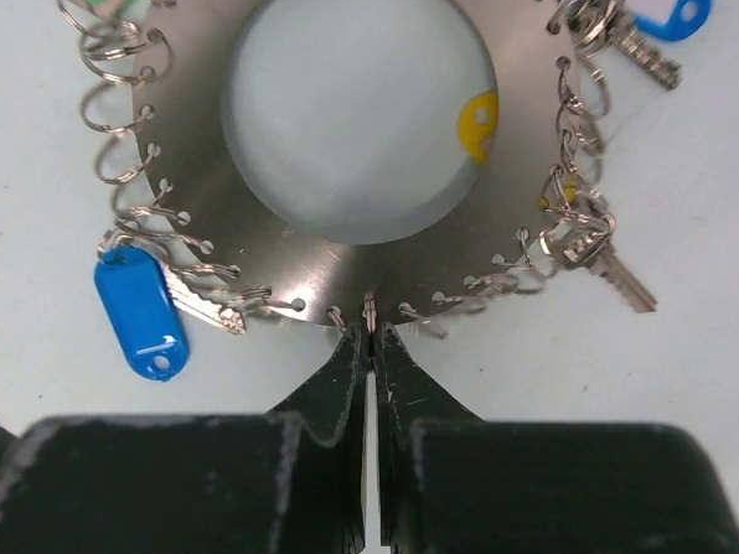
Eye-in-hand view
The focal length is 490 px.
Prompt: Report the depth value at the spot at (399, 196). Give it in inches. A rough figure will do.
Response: It's 7 inches away.

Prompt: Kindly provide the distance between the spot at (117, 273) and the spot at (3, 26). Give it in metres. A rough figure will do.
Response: Just about 0.09 metres.

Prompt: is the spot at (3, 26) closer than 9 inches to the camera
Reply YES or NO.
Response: YES

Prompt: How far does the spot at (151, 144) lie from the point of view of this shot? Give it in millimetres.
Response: The camera is 159 millimetres from the spot at (151, 144).

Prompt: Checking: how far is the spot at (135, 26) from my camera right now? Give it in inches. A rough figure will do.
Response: 6 inches, roughly.

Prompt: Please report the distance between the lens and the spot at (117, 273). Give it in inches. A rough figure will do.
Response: That's 7 inches.

